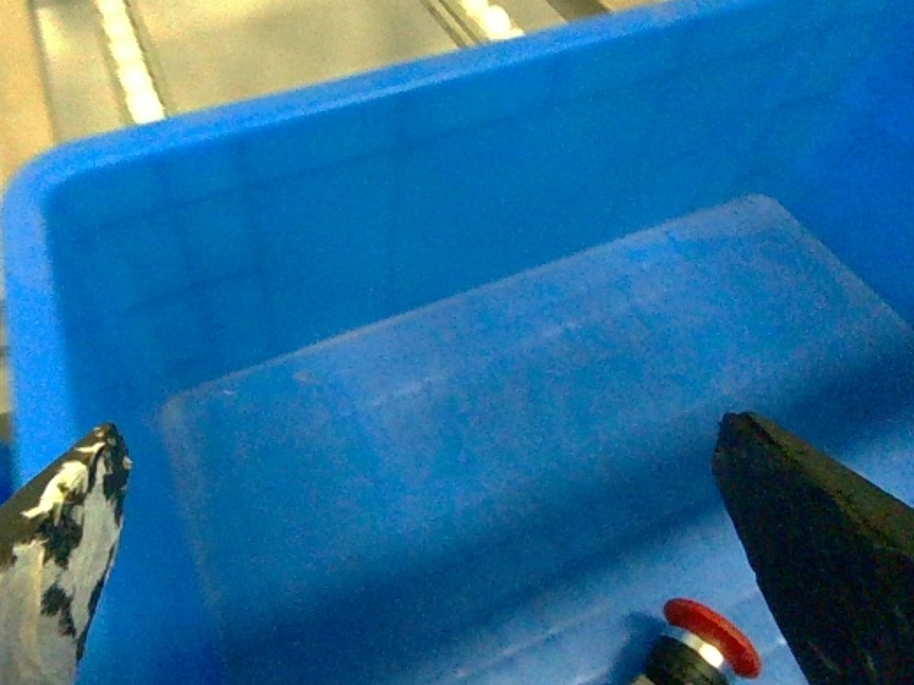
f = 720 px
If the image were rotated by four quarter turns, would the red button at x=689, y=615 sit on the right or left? Right.
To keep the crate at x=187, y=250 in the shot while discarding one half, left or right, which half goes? Right.
